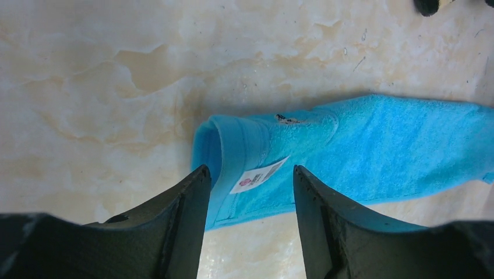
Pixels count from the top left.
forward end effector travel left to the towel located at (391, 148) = 3.7 in
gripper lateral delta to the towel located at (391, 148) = right 6.3 in
